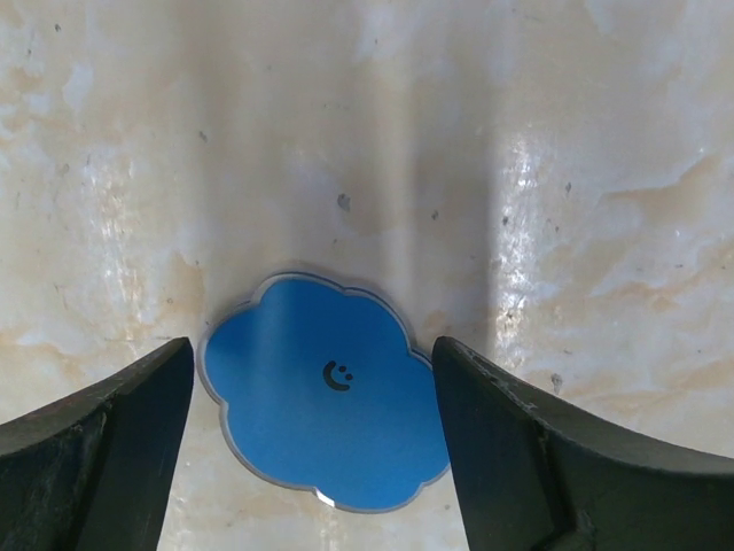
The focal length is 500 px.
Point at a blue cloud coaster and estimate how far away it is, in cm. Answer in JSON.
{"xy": [317, 375], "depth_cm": 15.8}
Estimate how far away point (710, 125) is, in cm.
12.4
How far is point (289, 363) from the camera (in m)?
0.158
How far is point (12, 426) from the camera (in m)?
0.083
